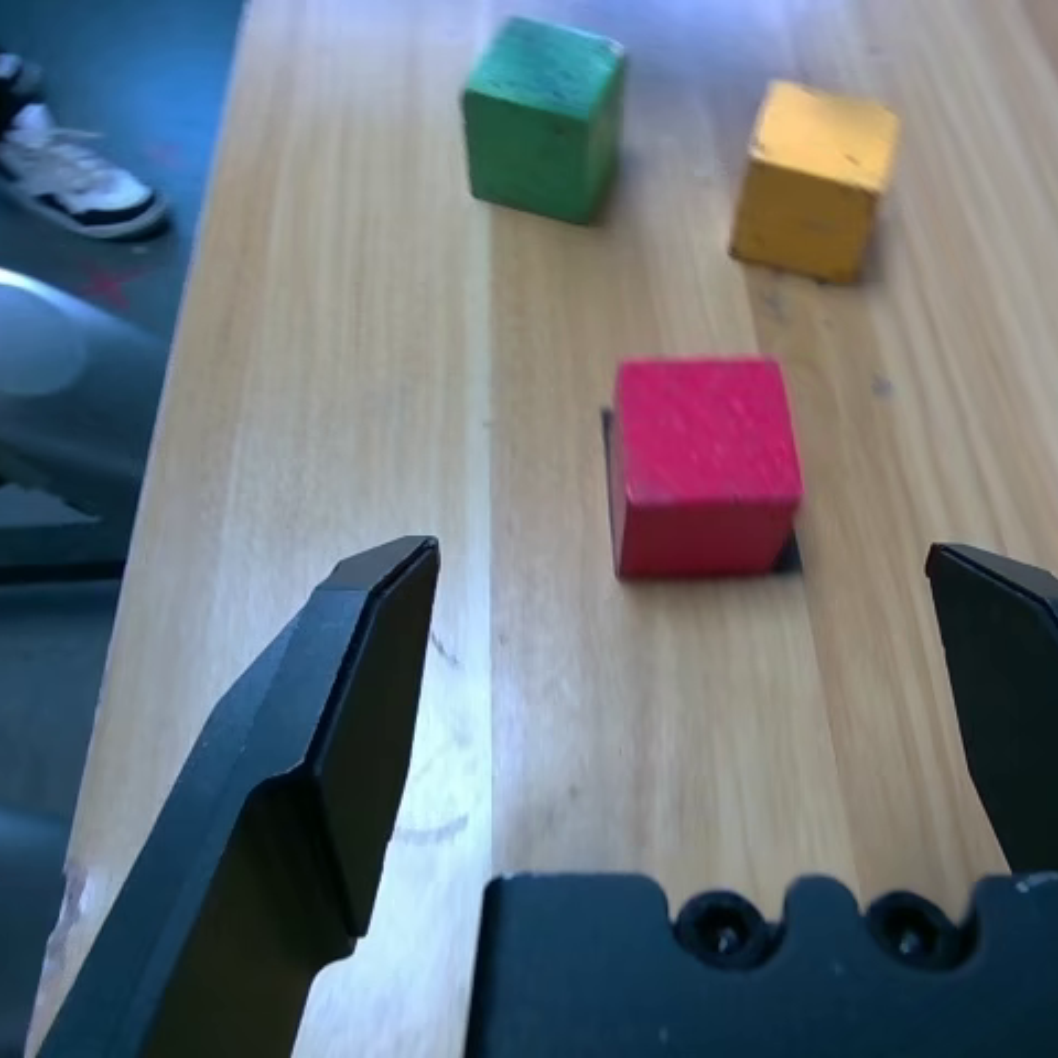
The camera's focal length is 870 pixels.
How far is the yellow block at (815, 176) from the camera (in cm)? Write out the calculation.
Physical size ≈ 5.2 cm
Opposite edges: (793, 269), (835, 98)
Apparent size = √((835 - 793)² + (269 - 98)²) = 176 px
Depth = focal length · physical size / apparent size = 870 · 5.2 / 176 = 25.7 cm
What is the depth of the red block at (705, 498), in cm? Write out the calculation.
Physical size ≈ 5.3 cm
Opposite edges: (705, 360), (705, 576)
Apparent size = 576 - 360 = 216 px
Depth = focal length · physical size / apparent size = 870 · 5.3 / 216 = 21.3 cm
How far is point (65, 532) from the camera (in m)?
0.966
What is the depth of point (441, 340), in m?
0.258
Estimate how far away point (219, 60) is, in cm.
152.5
